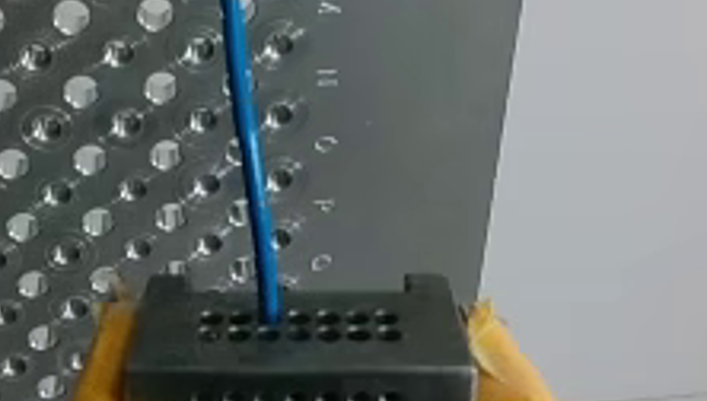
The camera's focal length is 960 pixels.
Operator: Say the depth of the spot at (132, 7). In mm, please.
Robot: 228 millimeters
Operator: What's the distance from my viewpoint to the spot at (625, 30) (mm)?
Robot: 924 millimeters
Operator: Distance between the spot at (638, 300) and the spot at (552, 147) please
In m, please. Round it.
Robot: 0.30 meters
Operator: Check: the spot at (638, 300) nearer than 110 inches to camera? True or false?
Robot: True
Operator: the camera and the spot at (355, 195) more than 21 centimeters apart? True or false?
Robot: True
